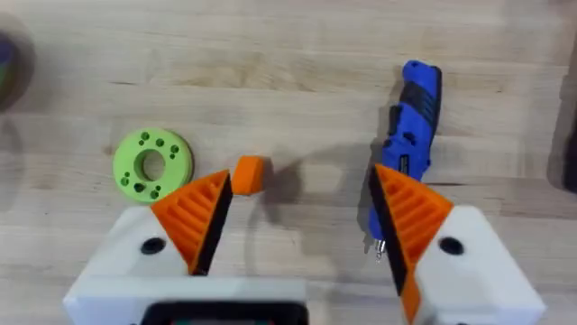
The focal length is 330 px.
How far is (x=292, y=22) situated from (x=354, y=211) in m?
0.245

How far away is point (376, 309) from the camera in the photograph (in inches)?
15.17

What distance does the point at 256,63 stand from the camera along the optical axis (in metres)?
0.407

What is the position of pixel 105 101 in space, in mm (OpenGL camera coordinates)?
(-232, 70, -409)

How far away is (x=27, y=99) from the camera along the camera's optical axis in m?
0.412

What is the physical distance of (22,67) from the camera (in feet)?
1.360

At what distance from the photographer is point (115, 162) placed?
1.261ft

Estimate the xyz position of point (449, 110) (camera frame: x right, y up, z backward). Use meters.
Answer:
(0.189, 0.057, -0.397)

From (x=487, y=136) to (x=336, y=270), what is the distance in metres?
0.240

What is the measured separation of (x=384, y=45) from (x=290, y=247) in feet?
0.888

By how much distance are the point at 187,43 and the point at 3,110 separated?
0.806 feet

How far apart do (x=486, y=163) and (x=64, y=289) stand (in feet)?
1.735

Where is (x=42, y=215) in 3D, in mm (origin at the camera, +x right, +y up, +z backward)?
(-306, -71, -403)

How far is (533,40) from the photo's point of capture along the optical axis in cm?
40.0

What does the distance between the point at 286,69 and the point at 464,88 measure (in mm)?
218

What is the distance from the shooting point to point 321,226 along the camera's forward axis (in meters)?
0.393

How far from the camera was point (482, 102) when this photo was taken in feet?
1.302

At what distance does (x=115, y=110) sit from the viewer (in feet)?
1.339
